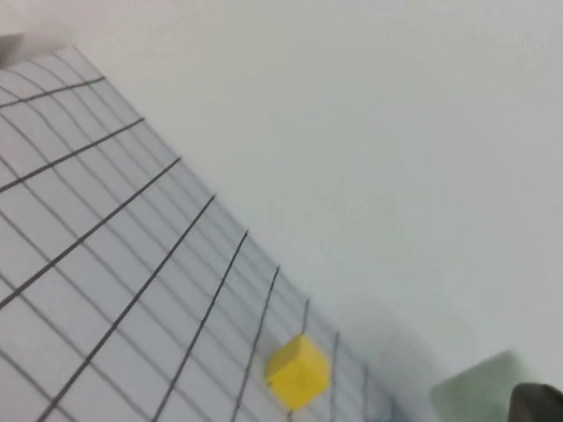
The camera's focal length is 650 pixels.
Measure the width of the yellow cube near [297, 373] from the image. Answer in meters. Close to 0.048 m.
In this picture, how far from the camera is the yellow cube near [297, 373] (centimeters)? 48.3 cm from the camera.
